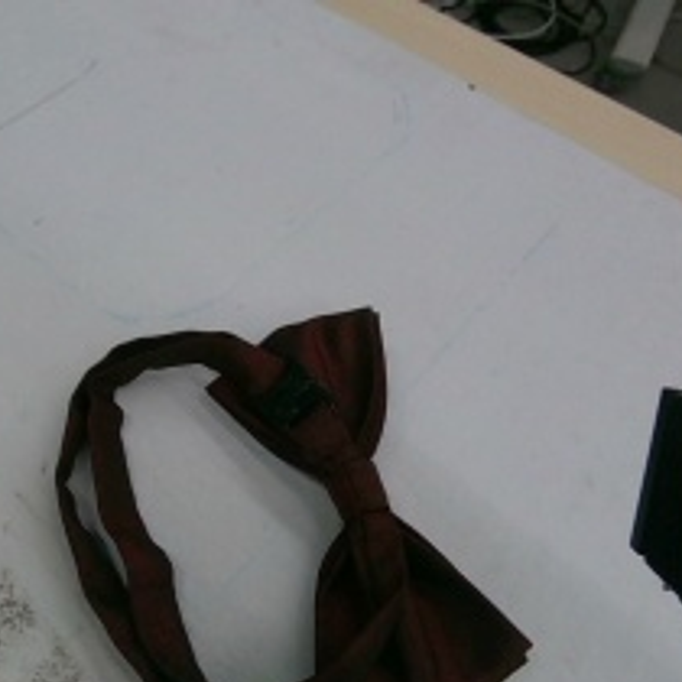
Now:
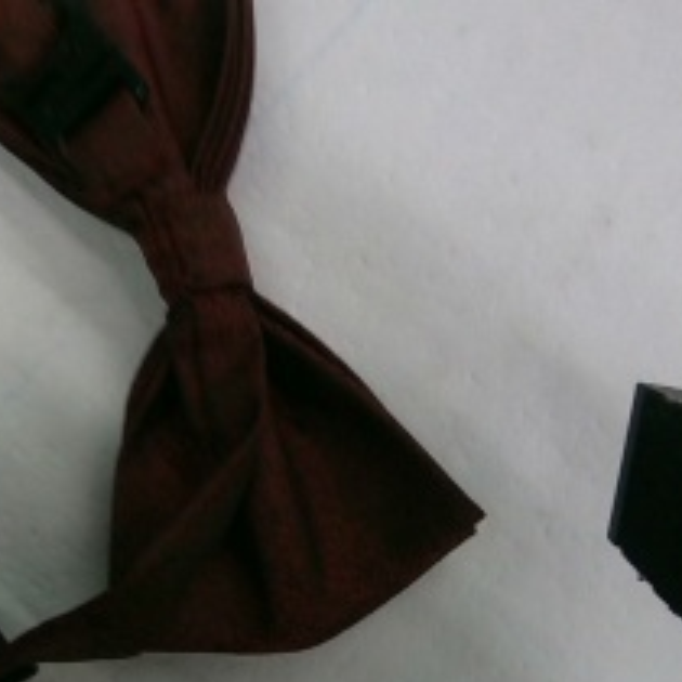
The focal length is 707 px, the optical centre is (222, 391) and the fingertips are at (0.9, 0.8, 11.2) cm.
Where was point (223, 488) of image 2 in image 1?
[382, 622]
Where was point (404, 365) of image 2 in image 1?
[475, 563]
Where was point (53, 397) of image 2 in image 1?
[269, 571]
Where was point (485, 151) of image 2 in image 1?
[513, 441]
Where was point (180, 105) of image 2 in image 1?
[347, 412]
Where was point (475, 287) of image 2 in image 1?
[514, 519]
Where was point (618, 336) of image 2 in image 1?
[604, 547]
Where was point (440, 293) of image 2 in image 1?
[493, 522]
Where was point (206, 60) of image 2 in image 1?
[361, 388]
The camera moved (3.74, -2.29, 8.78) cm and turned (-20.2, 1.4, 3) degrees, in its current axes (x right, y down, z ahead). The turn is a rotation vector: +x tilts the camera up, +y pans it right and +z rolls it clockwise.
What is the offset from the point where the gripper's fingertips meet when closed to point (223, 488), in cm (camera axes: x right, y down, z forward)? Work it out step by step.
In image 1: (382, 622)
Lens distortion: small
Corrected for the turn = (382, 622) rotated by (20.2, -1.4, -3) degrees = (362, 357)
Shift in x = 362 - 223 = 139 px
Pixels from centre = 362 - 222 = 140 px
Depth = (focal length * move right - pixels from centre * move ahead) / shift = (707 * 3.74 - 140 * 8.78) / 139 = (2644.18 - 1229.2) / 139 = 1414.98 / 139 = 10.2 cm
Right of the camera = (x - centre x) * depth / focal length = (223 - 222) * 10.2 / 707 = 0.0 cm
Down from the camera = (y - centre y) * depth / focal length = (488 - 391) * 10.2 / 707 = 1.4 cm
Offset = (right, down, depth) - fingertips = (0.0, 1.4, 10.2) - (0.9, 0.8, 11.2) = (-0.9, 0.6, -1.0) cm
Is that point where the fingertips would close? yes
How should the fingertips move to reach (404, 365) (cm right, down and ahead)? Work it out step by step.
In image 1: (475, 563)
Lens distortion: small
Corrected for the turn = (475, 563) rotated by (20.2, -1.4, -3) degrees = (453, 297)
Shift in y = 297 - 365 = -68 px
Pixels from centre = 297 - 391 = -94 px
Depth = (focal length * move down - pixels from centre * move ahead) / shift = (707 * (-2.29) - (-94) * 8.78) / (-68) = (-1619.03 - (-825.32)) / (-68) = -793.71 / (-68) = 11.7 cm
Right of the camera = (x - centre x) * depth / focal length = (404 - 222) * 11.7 / 707 = 3.0 cm
Down from the camera = (y - centre y) * depth / focal length = (365 - 391) * 11.7 / 707 = -0.4 cm
Offset = (right, down, depth) - fingertips = (3.0, -0.4, 11.7) - (0.9, 0.8, 11.2) = (2.1, -1.2, 0.5) cm
Is that point where the fingertips would close? maybe
